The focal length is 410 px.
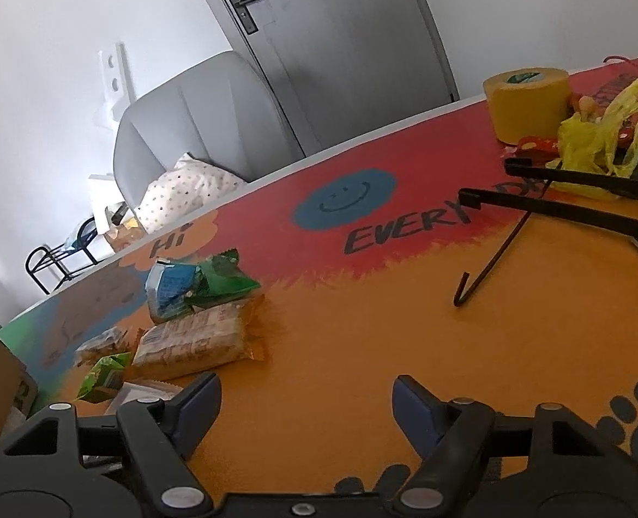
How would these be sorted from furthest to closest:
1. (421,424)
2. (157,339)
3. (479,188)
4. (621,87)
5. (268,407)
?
1. (621,87)
2. (479,188)
3. (157,339)
4. (268,407)
5. (421,424)

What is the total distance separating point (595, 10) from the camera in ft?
1.794

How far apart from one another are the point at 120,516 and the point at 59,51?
219.3 cm

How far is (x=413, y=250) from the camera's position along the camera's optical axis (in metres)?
0.259

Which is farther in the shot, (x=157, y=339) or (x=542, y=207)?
(x=157, y=339)

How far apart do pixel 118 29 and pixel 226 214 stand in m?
1.688

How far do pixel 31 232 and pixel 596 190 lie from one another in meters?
2.670

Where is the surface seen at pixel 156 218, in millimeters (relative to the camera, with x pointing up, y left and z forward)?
(98, 381, 905)

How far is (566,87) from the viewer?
0.264m

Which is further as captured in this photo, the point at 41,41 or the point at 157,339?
the point at 41,41

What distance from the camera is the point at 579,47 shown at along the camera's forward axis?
67.5 centimetres

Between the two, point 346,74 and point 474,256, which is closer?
point 474,256

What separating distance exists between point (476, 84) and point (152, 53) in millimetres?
1411

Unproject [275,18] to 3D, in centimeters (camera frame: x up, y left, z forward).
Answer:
(105.9, 18.1, 155.8)

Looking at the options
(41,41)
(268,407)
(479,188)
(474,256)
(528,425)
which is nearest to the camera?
(528,425)

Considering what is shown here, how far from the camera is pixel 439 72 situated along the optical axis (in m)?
1.713

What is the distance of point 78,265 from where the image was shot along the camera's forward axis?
2.210 m

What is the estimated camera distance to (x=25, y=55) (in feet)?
4.867

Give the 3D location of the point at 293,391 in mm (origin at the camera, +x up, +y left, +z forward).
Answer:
(-70, 13, 208)

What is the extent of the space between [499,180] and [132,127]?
3.159 ft

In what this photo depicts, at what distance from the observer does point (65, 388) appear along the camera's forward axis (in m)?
0.304

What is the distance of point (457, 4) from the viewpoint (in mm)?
1223

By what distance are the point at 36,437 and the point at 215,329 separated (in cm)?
17.1
